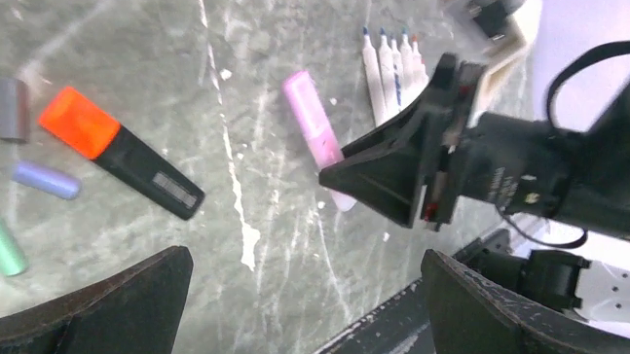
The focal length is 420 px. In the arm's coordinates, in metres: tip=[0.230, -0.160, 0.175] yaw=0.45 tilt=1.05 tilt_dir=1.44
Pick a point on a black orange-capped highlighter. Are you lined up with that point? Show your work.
Black orange-capped highlighter: pixel (81, 124)
Spot straight below the gripper: (134, 217)
Offset right in the image ≈ -0.034 m
Offset up in the image ≈ 0.054 m
Image right, in the arm's axes = (cos(yaw), sin(yaw)) = (cos(0.45), sin(0.45)) = (0.900, 0.435)
Image up, in the arm's axes = (-sin(yaw), cos(yaw)) = (-0.435, 0.900)
Move = offset right * image right + offset up * image up = -0.034 * (0.900, 0.435) + 0.054 * (-0.435, 0.900) = (-0.054, 0.034) m
New position = tip + move = (0.230, -0.160) + (-0.054, 0.034) = (0.176, -0.126) m
Distance to move = sqrt((-0.054)^2 + 0.034^2) = 0.064 m
Lined up (within 0.02 m)? 0.064 >= 0.02, so no
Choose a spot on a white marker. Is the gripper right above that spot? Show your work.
White marker: pixel (370, 56)
Spot straight below the gripper: (134, 217)
Offset right in the image ≈ 0.219 m
Offset up in the image ≈ 0.142 m
Image right, in the arm's axes = (cos(yaw), sin(yaw)) = (cos(0.45), sin(0.45)) = (0.900, 0.435)
Image up, in the arm's axes = (-sin(yaw), cos(yaw)) = (-0.435, 0.900)
Move = offset right * image right + offset up * image up = 0.219 * (0.900, 0.435) + 0.142 * (-0.435, 0.900) = (0.135, 0.223) m
New position = tip + move = (0.230, -0.160) + (0.135, 0.223) = (0.365, 0.063) m
Distance to move = sqrt(0.135^2 + 0.223^2) = 0.261 m
Lined up (within 0.02 m)? 0.261 >= 0.02, so no
